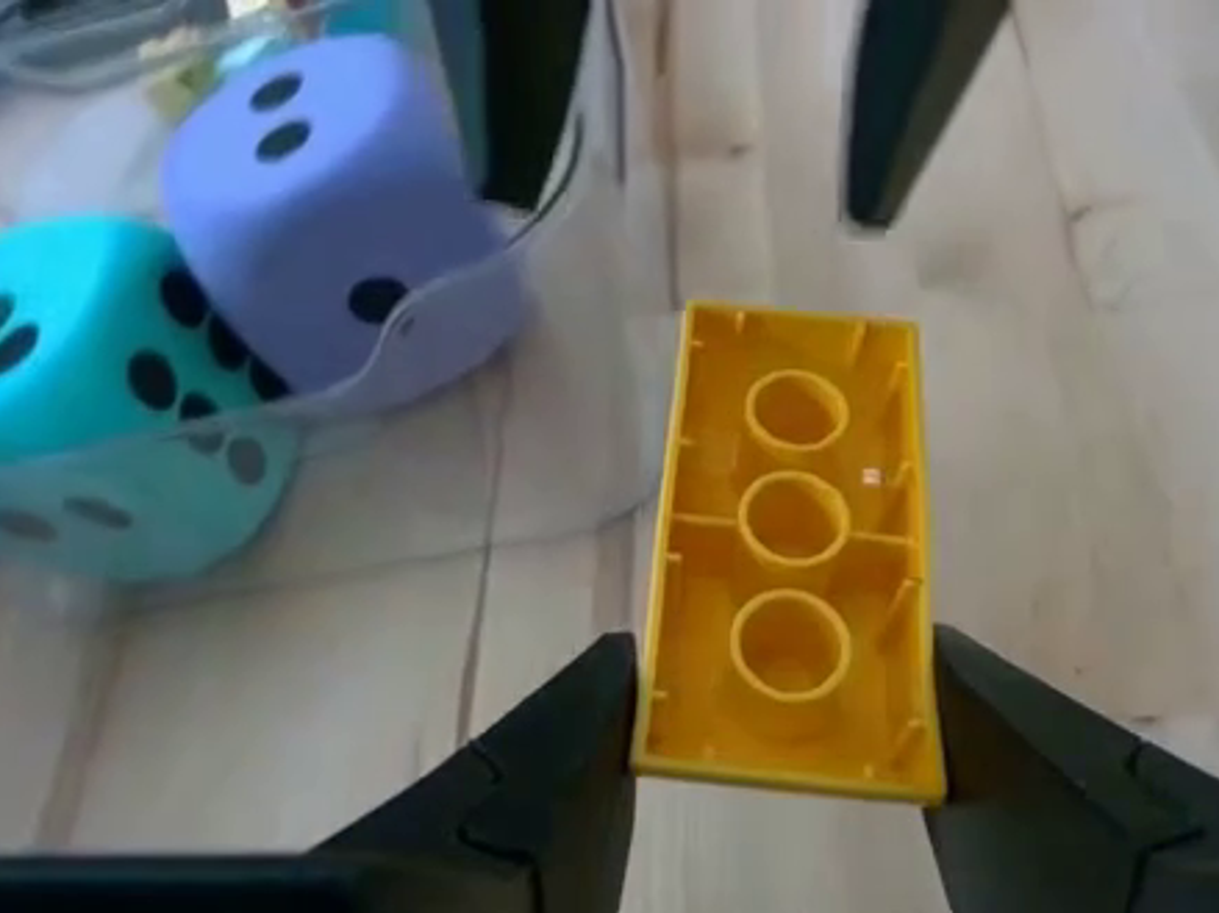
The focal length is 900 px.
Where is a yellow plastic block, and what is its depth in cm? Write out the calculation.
Pixel: (787, 656)
Opposite edges: (657, 538), (925, 562)
Size in pixels = sqrt((925 - 657)**2 + (562 - 538)**2) = 269 px
True size ~ 3.1 cm
Depth = focal length * true size / size in pixels = 900 * 3.1 / 269 = 10.4 cm
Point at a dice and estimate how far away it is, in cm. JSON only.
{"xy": [54, 351], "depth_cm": 22.1}
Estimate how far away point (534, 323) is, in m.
0.304
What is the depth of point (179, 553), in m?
0.268
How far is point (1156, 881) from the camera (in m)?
0.056
